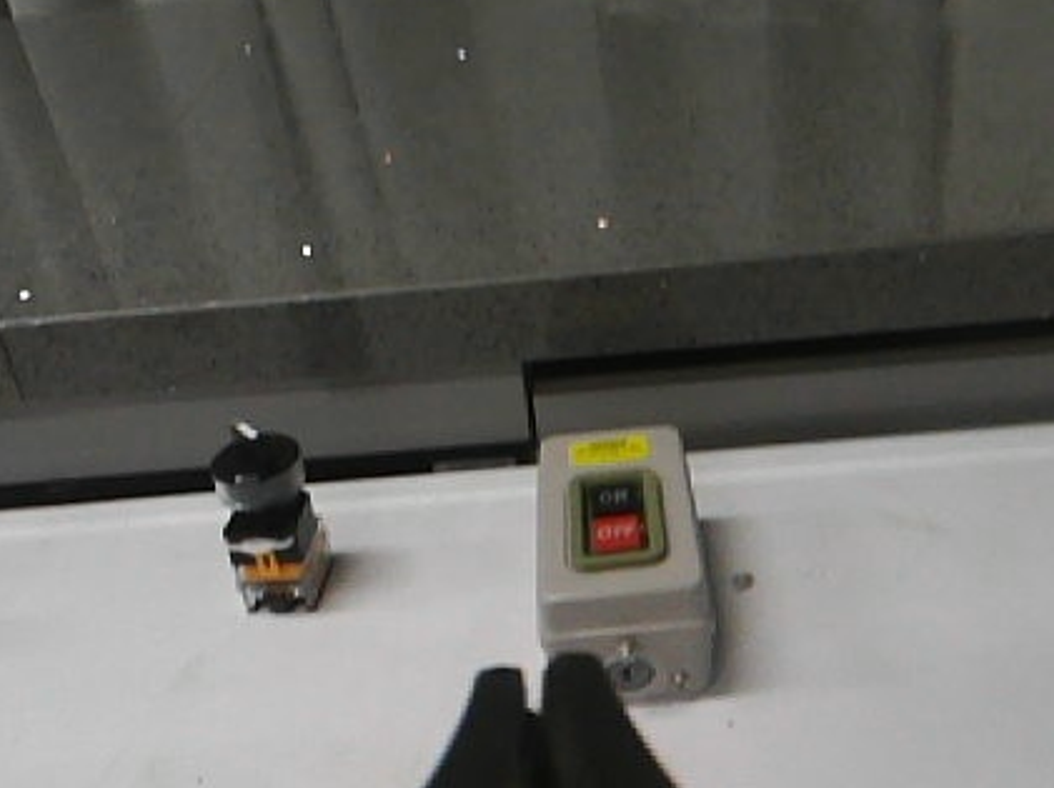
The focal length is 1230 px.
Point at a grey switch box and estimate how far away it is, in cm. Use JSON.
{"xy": [622, 574], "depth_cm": 41.4}
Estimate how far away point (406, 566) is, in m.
0.514
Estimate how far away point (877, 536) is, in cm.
49.7
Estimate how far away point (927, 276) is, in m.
0.509
